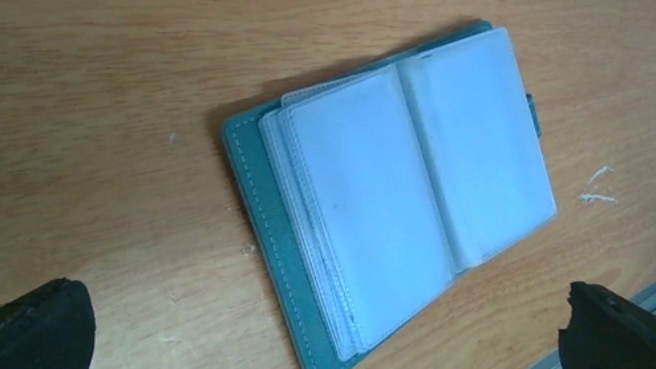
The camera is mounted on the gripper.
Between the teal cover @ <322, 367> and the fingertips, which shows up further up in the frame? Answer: the fingertips
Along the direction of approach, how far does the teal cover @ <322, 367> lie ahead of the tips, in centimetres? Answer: 5.7
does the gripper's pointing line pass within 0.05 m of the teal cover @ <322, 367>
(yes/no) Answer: no
